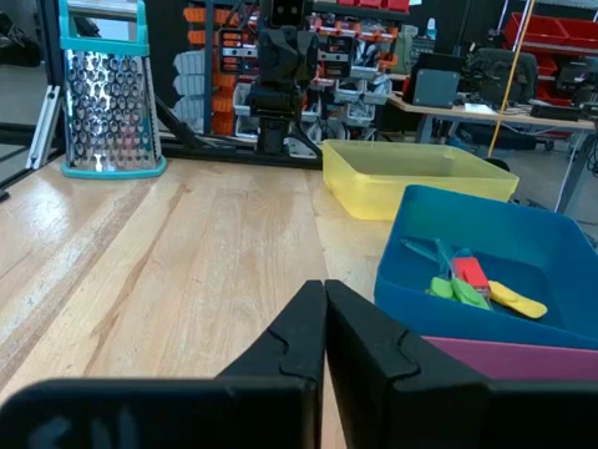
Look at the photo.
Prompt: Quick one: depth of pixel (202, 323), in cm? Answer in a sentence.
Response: The camera is separated from pixel (202, 323) by 34.3 centimeters.

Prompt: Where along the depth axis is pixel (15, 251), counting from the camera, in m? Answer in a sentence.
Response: The z-distance from the camera to pixel (15, 251) is 0.407 meters.

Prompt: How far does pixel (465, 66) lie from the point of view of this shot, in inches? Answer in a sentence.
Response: The camera sees pixel (465, 66) at a depth of 98.7 inches.

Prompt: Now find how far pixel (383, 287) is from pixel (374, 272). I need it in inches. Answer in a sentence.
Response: The segment joining pixel (374, 272) and pixel (383, 287) has a length of 5.8 inches.

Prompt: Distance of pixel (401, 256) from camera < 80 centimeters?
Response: yep

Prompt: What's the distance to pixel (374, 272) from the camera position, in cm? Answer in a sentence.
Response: Measured from the camera, pixel (374, 272) is 45.4 centimeters away.

